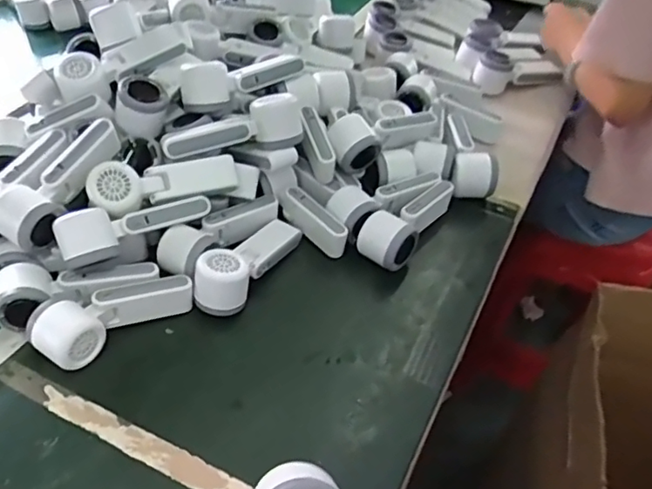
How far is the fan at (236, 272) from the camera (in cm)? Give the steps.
Opposite edges: (281, 220), (201, 311)
Real size ~ 13.9 cm
Apparent size = sqrt((281 - 201)**2 + (311 - 220)**2) = 121 px
Focal length ~ 580 px
Distance from the camera = focal length * real size / apparent size = 580 * 13.9 / 121 = 66.6 cm
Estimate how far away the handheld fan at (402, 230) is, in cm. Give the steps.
Opposite edges: (433, 174), (368, 259)
Real size ~ 13.5 cm
Apparent size = sqrt((433 - 368)**2 + (259 - 174)**2) = 107 px
Distance from the camera = focal length * real size / apparent size = 580 * 13.5 / 107 = 73.2 cm
